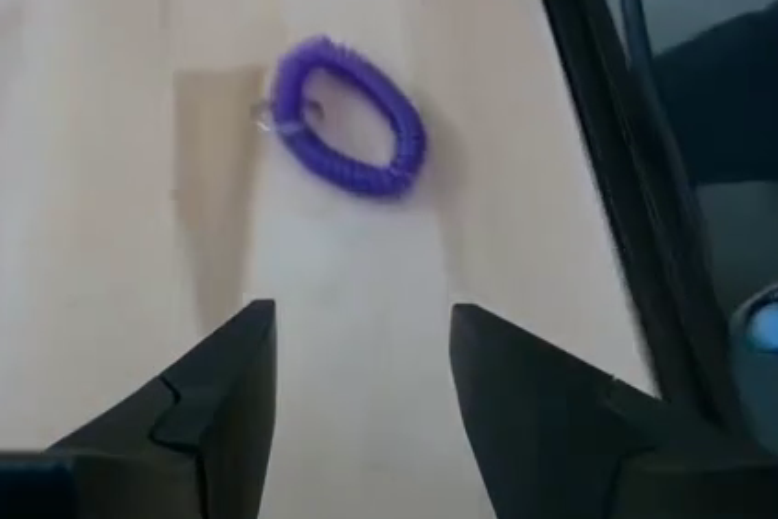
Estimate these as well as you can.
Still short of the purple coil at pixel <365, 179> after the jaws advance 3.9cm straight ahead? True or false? True
